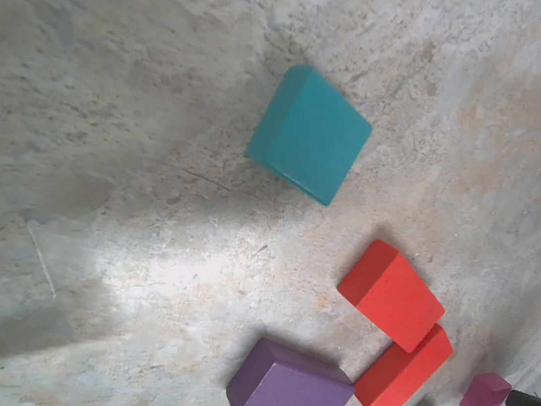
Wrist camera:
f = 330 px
Q: What distance is there between point (213, 130) and the teal block @ (309, 135)? [centimeters] Number only.
A: 2.9
Q: Give the 3D distance separating point (224, 213) and point (121, 340). [centimeters] Number only.
A: 5.4
Q: Out of point (353, 128) and point (251, 301), which is closer in?
A: point (353, 128)
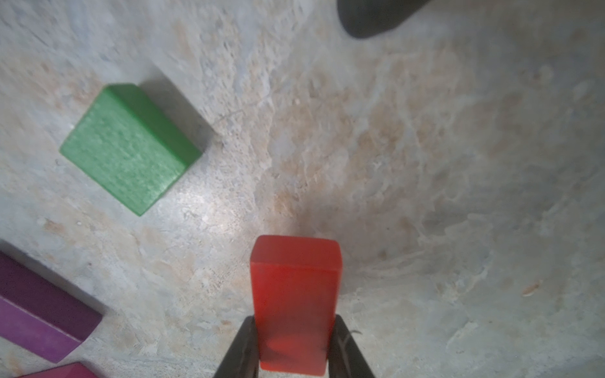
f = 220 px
Q: What distance is there between the green square @ (130, 146) and point (287, 59)? [centimeters] Number only.
A: 6.0
Q: Give the 3D distance separating point (501, 79) and point (344, 159). [centimeters] Number only.
A: 6.4
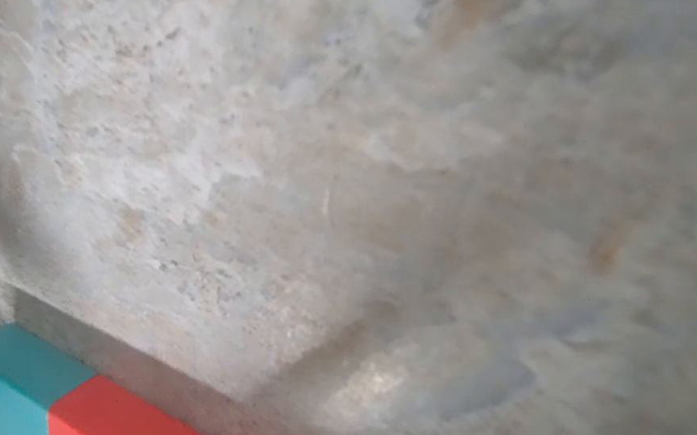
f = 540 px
Q: What distance is there between point (259, 230) and point (79, 211)? [centimeters] Number only.
A: 4.4
Q: Give the 3D distance separating point (429, 132) and point (547, 412). [centimeters] Number only.
A: 3.9
